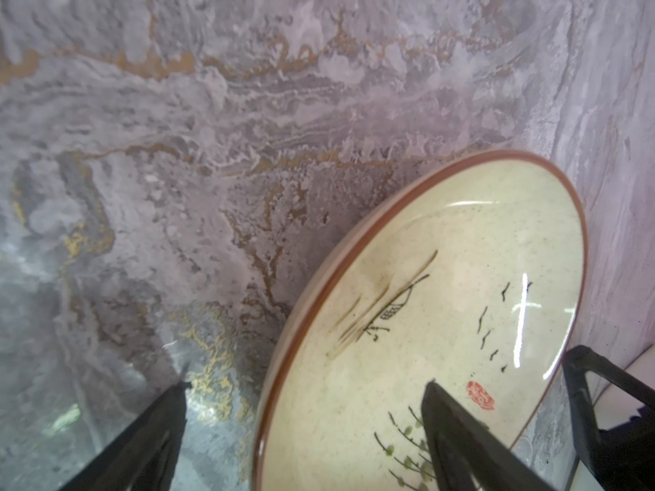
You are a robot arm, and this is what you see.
Question: Is pixel x=303, y=95 nearer the camera than pixel x=473, y=200, or is it the reverse?
Answer: pixel x=303, y=95

Question: Between pixel x=12, y=109 and pixel x=485, y=354, how much farther out is the latter in m?
Answer: 0.121

Question: Depth estimate for pixel x=577, y=308, please. In m, please.
Answer: 0.154

Question: Depth to pixel x=396, y=24, please. In m, please.
Answer: 0.096

Question: Find the distance between pixel x=604, y=22 and the camera. In m, please.
Answer: 0.157

